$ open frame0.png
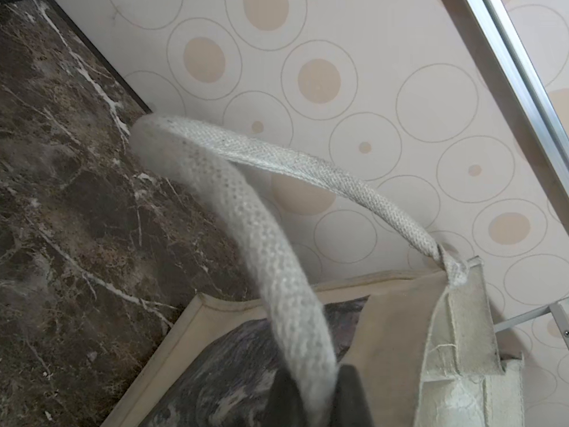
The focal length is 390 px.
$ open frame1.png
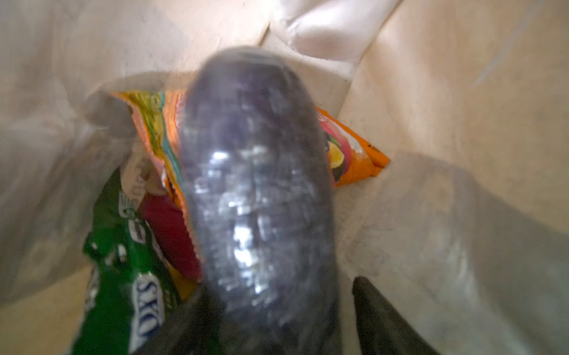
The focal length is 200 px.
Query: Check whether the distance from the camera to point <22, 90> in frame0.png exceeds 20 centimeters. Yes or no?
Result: yes
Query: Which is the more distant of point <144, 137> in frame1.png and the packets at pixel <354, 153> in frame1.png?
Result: My answer is the packets at pixel <354, 153> in frame1.png.
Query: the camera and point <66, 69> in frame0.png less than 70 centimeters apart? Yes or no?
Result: yes
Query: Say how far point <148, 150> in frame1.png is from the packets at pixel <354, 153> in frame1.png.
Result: I'd say 12.7 centimeters.
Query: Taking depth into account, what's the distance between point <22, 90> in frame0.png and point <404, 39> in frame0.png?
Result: Somewhere around 42.5 centimeters.
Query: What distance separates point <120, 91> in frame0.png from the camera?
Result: 50.7 centimeters or so.
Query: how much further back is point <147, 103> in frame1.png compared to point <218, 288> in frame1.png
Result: 4.1 centimeters behind.
